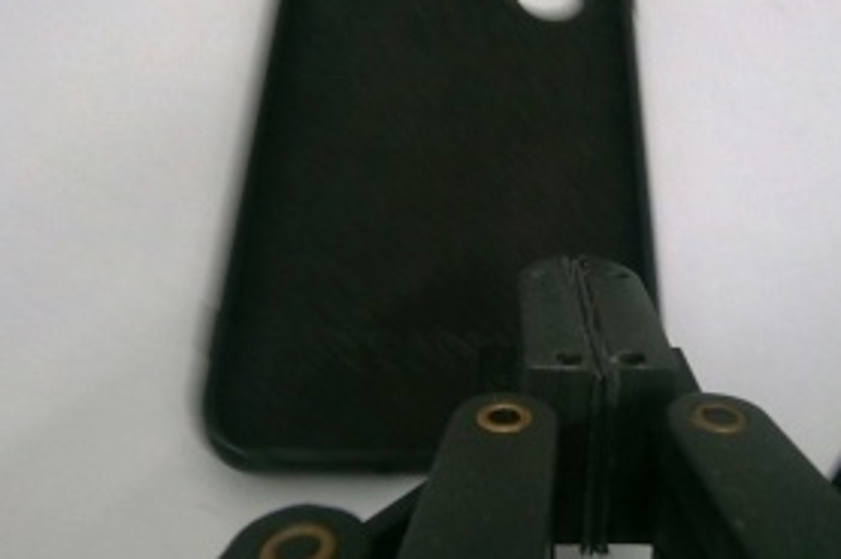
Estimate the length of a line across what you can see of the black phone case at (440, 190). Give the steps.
True span ≈ 8.2 cm
Edge pixels: (243, 190), (645, 190)
Span in pixels = 645 - 243 = 402 px
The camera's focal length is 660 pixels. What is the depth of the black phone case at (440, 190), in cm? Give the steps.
Depth = focal length × true span / span in pixels = 660 × 8.2 / 402 = 13.5 cm
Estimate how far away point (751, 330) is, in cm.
13.1
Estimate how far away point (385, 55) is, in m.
0.146
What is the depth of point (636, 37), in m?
0.158
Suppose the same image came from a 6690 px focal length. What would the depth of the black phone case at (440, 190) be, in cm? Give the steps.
Depth = focal length × true span / span in pixels = 6690 × 8.2 / 402 = 136.5 cm
